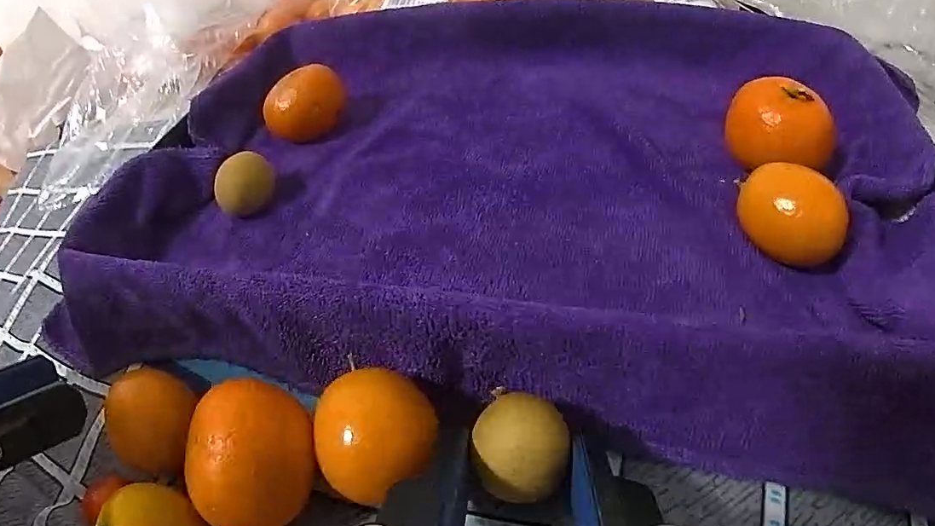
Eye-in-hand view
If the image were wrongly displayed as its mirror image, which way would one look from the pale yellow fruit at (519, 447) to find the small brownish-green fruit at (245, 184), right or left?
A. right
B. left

A

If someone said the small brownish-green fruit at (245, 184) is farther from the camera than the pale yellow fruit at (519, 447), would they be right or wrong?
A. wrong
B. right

B

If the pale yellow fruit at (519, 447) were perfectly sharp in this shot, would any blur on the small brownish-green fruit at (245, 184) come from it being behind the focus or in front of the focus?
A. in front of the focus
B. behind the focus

B

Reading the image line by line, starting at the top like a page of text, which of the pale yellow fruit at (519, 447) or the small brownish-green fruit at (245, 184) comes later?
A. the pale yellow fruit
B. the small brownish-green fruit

A

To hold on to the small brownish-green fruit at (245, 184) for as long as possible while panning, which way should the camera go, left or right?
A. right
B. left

B

